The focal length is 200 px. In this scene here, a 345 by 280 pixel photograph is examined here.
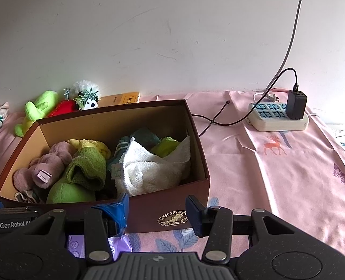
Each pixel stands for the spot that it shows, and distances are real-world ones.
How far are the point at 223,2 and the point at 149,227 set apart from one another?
1.940 feet

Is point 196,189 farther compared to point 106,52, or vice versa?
point 106,52

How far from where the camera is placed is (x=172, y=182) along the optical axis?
0.914 ft

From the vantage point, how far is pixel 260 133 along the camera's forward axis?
0.46 meters

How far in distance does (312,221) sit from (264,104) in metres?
0.34

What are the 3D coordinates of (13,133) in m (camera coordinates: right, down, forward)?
(-0.526, -0.028, 0.507)

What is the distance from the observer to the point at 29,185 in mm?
267

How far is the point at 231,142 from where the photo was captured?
439 mm

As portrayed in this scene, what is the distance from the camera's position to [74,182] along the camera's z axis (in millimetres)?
260

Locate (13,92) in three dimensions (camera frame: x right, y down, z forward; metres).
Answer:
(-0.612, -0.197, 0.579)

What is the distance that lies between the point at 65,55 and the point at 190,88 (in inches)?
16.70

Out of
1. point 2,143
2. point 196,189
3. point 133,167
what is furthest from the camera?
point 2,143

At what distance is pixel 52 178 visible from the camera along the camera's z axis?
26.7 centimetres

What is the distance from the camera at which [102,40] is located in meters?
0.52

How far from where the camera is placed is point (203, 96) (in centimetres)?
61.7

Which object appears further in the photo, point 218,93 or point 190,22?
point 218,93

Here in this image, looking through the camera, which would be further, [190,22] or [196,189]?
[190,22]

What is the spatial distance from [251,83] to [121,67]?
1.414 ft

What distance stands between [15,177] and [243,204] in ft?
1.28

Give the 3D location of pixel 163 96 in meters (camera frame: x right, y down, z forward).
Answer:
(-0.026, -0.138, 0.627)

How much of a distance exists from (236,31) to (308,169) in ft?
1.43

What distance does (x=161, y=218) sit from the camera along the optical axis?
24.2cm

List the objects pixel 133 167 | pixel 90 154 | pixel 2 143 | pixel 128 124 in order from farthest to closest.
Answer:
pixel 2 143, pixel 128 124, pixel 90 154, pixel 133 167
